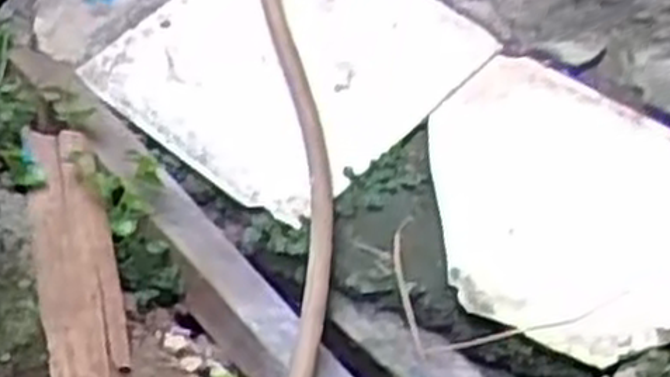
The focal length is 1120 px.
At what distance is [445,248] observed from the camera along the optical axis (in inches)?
34.54

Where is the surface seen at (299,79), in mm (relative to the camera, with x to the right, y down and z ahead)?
(-31, -95, 982)

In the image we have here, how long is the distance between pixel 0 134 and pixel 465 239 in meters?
0.396

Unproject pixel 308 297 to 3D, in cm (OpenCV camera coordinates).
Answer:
(-2.1, 8.4, 85.7)

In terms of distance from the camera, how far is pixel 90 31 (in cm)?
107.7

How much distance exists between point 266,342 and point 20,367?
18.5 centimetres

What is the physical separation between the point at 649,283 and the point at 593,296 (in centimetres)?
4.1

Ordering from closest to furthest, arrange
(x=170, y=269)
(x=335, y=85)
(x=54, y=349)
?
(x=54, y=349) < (x=170, y=269) < (x=335, y=85)

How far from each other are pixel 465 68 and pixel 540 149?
110 millimetres

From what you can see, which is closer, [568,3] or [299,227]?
[299,227]

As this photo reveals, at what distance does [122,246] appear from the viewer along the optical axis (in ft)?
2.848

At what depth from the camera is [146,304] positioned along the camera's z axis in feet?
2.861

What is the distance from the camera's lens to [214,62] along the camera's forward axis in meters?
1.023

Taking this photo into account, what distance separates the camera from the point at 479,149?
96.5 cm

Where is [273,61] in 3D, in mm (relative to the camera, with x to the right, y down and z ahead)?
(-55, -112, 988)

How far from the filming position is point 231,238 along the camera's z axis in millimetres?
937

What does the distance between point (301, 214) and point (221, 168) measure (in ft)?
0.267

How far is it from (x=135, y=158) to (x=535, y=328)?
0.352m

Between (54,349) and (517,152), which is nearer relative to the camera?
(54,349)

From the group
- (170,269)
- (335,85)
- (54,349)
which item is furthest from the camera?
(335,85)

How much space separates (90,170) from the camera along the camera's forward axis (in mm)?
901

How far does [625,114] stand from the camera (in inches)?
38.70

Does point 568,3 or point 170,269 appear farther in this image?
point 568,3
